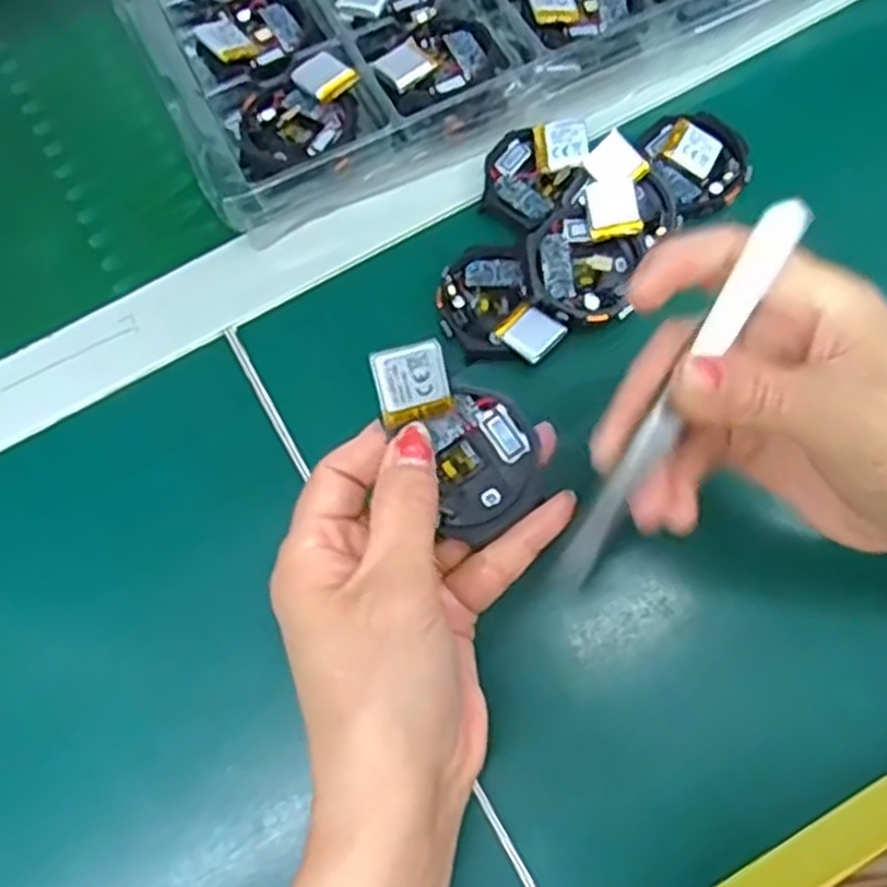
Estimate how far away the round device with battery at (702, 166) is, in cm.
36.9
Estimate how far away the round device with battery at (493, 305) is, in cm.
35.0
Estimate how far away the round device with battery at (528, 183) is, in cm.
36.7
